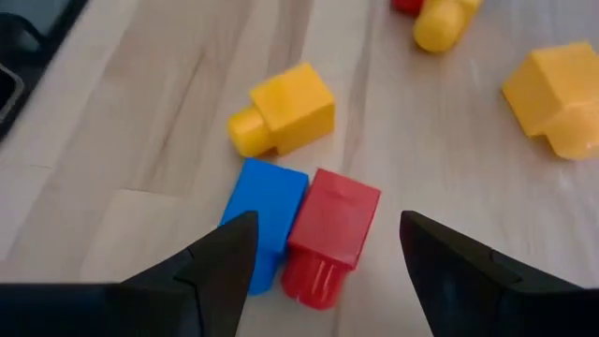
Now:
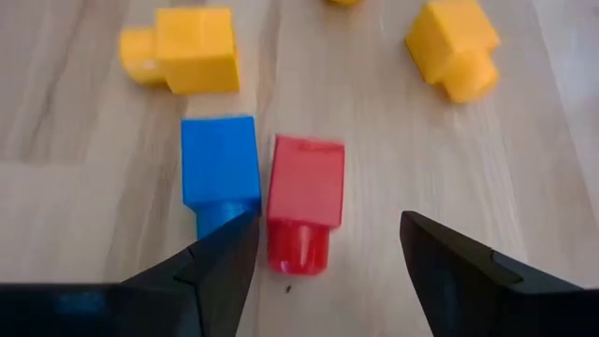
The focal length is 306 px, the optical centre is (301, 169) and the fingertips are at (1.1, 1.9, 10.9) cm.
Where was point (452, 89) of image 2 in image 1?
[558, 145]
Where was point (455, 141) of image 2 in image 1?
[560, 201]
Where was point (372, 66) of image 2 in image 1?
[464, 116]
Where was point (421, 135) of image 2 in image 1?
[518, 192]
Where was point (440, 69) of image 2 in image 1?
[544, 123]
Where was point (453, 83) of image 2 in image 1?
[559, 139]
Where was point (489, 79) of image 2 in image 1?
out of view
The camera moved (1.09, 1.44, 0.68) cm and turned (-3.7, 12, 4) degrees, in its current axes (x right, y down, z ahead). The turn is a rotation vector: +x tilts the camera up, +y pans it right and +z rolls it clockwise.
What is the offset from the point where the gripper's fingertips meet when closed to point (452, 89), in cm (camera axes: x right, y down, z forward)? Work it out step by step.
Match in image 1: (558, 145)
Lens distortion: small
With the camera's turn undone = (558, 145) rotated by (3.7, -12, -4) degrees = (463, 116)
Disparity in y = 116 - 89 = 27 px
Pixels from centre = 116 - 169 = -53 px
Depth = (focal length · move down - pixels from centre · move ahead) / disparity = (306 · 1.44 - (-53) · 0.68) / 27 = (440.64 - (-36.04)) / 27 = 476.68 / 27 = 17.7 cm
Right of the camera = (x - centre x) · depth / focal length = (452 - 301) · 17.7 / 306 = 8.7 cm
Down from the camera = (y - centre y) · depth / focal length = (89 - 169) · 17.7 / 306 = -4.6 cm
From the fingertips = (right, down, depth) - fingertips = (8.7, -4.6, 17.7) - (1.1, 1.9, 10.9) = (7.6, -6.5, 6.8) cm
Would closing now pinch that exact spot? no
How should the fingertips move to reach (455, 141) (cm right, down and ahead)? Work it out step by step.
Match in image 1: (560, 201)
Lens distortion: small
With the camera's turn undone = (560, 201) rotated by (3.7, -12, -4) degrees = (466, 165)
Disparity in y = 165 - 141 = 24 px
Pixels from centre = 165 - 169 = -4 px
Depth = (focal length · move down - pixels from centre · move ahead) / disparity = (306 · 1.44 - (-4) · 0.68) / 24 = (440.64 - (-2.72)) / 24 = 443.36 / 24 = 18.5 cm
Right of the camera = (x - centre x) · depth / focal length = (455 - 301) · 18.5 / 306 = 9.3 cm
Down from the camera = (y - centre y) · depth / focal length = (141 - 169) · 18.5 / 306 = -1.7 cm
From the fingertips = (right, down, depth) - fingertips = (9.3, -1.7, 18.5) - (1.1, 1.9, 10.9) = (8.2, -3.6, 7.6) cm
Would closing now pinch that exact spot? no
